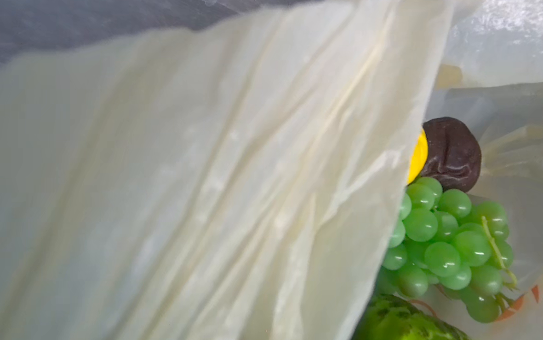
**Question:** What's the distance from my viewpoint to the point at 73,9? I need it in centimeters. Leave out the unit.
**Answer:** 19.4

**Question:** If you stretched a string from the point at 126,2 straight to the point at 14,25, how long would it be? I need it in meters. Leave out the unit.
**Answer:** 0.065

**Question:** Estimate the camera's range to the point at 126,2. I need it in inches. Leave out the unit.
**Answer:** 8.3

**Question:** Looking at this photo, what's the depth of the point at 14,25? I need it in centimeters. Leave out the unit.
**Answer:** 17.7

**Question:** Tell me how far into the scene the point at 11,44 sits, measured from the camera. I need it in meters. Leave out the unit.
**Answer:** 0.173

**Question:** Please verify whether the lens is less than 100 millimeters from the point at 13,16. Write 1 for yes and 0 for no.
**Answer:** 0

